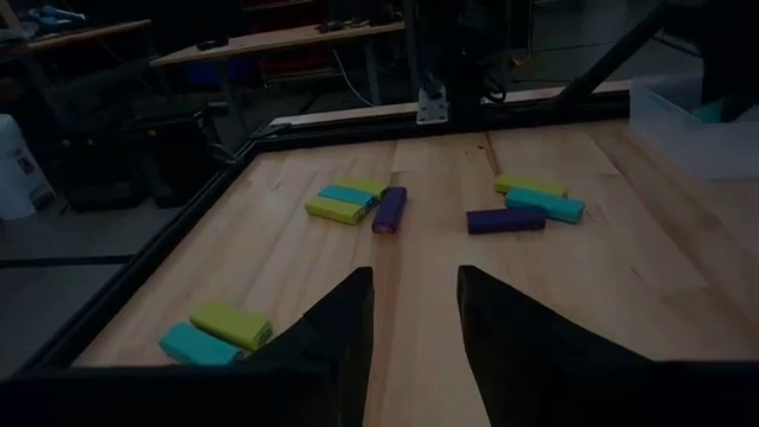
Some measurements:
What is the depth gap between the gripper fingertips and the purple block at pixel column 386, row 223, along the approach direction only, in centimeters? About 28.8cm.
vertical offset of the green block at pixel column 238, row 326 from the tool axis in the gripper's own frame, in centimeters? Down: 13.7cm.
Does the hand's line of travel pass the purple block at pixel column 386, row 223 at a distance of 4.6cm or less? No.
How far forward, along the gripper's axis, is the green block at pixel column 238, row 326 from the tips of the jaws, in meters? About 0.168m.
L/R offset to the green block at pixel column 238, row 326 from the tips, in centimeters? Left: 12.9cm.
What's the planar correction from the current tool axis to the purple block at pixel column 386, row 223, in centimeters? Left: 0.7cm and down: 9.2cm.
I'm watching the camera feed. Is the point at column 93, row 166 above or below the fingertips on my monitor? Above.
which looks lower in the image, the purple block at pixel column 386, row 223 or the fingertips The fingertips.
